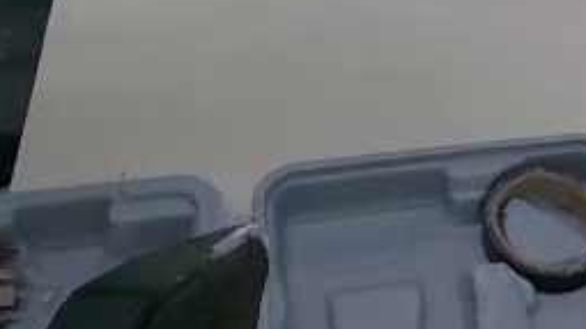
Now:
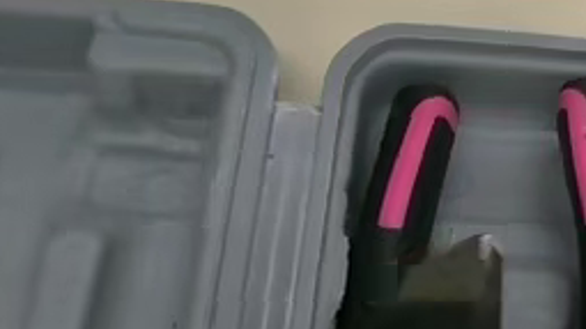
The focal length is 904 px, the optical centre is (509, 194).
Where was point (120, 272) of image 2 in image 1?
out of view
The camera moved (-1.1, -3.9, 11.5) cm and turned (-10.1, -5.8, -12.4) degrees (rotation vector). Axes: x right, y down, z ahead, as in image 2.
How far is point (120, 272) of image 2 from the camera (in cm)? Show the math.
In image 1: out of view, so can't triangulate
Depth ≈ 15.7 cm
